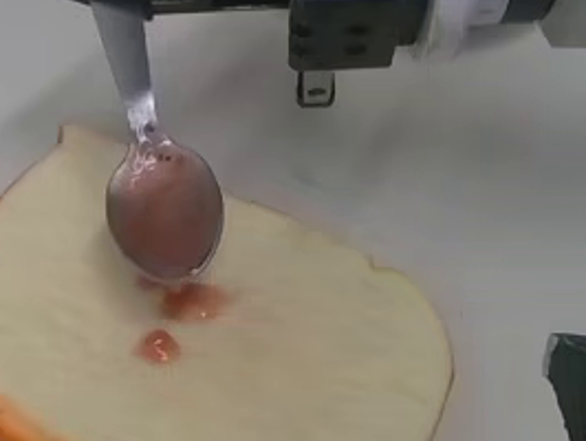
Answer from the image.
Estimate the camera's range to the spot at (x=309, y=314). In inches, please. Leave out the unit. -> 9.5
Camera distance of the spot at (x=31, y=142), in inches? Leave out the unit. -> 11.5
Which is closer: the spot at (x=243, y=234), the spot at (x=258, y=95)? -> spot at (x=243, y=234)
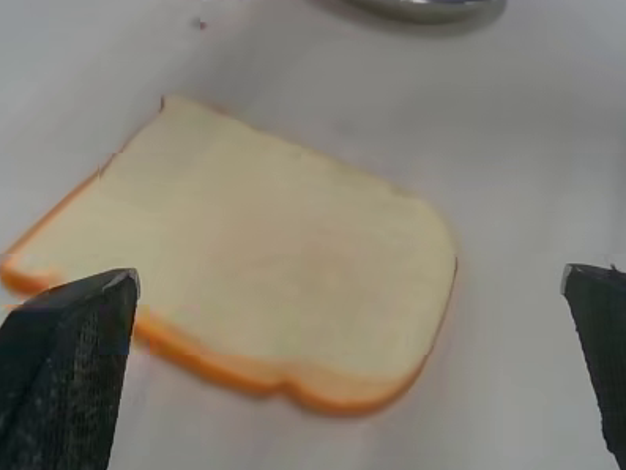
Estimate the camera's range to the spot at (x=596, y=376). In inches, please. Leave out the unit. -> 3.6
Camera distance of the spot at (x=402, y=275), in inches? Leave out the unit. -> 8.8
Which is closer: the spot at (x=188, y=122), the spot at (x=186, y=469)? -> spot at (x=186, y=469)
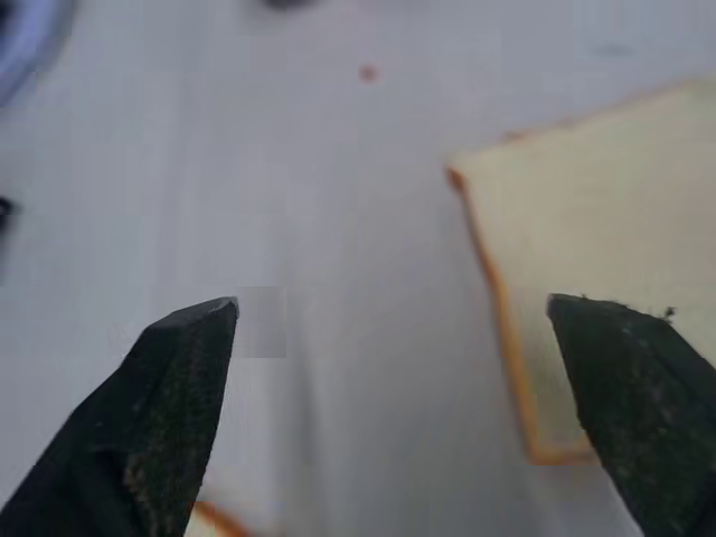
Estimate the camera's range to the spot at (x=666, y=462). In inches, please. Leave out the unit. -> 2.5
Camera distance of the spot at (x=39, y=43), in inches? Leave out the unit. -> 15.1
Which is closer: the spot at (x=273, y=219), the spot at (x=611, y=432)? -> spot at (x=611, y=432)
